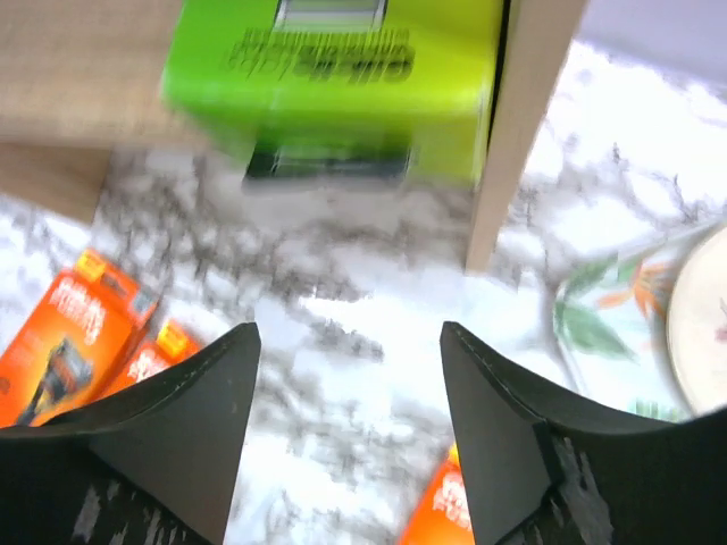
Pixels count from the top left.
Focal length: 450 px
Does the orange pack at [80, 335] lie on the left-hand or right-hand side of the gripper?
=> Left.
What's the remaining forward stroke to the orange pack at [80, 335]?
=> Approximately 13.6 centimeters.
